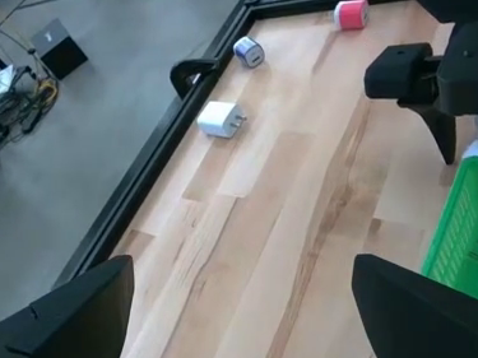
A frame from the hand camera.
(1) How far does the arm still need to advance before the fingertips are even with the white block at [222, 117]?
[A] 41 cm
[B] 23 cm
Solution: [A]
